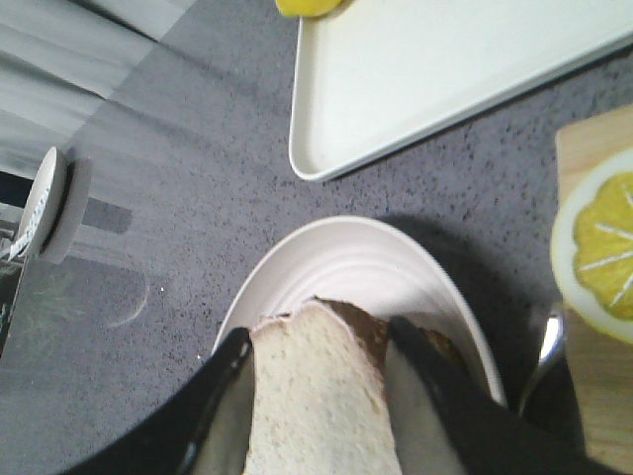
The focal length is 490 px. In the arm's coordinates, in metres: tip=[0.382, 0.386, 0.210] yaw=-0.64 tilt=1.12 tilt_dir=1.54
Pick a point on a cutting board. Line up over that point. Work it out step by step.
Cutting board: at (600, 360)
Going straight down, the gripper lands at: (515, 391)
Error right in the image ≈ 0.033 m
Error up in the image ≈ 0.003 m
Image right, in the arm's axes = (cos(yaw), sin(yaw)) = (cos(-0.64), sin(-0.64)) = (0.802, -0.597)
Image up, in the arm's axes = (-sin(yaw), cos(yaw)) = (0.597, 0.802)
Move = error right × image right + error up × image up = 0.033 × (0.802, -0.597) + 0.003 × (0.597, 0.802) = (0.028, -0.017) m
New position = tip + move = (0.382, 0.386) + (0.028, -0.017) = (0.410, 0.369) m
Length of the move = √(0.028² + (-0.017)²) = 0.033 m
Lined up to begin with (within 0.02 m)? 0.033 ≥ 0.02, so no
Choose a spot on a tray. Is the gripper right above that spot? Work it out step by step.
Tray: at (392, 71)
Going straight down, the gripper lands at: (515, 391)
Error right in the image ≈ -0.038 m
Error up in the image ≈ 0.173 m
Image right, in the arm's axes = (cos(yaw), sin(yaw)) = (cos(-0.64), sin(-0.64)) = (0.802, -0.597)
Image up, in the arm's axes = (-sin(yaw), cos(yaw)) = (0.597, 0.802)
Move = error right × image right + error up × image up = -0.038 × (0.802, -0.597) + 0.173 × (0.597, 0.802) = (0.073, 0.161) m
New position = tip + move = (0.382, 0.386) + (0.073, 0.161) = (0.455, 0.547) m
Length of the move = √(0.073² + 0.161²) = 0.177 m
Lined up (within 0.02 m)? 0.177 ≥ 0.02, so no
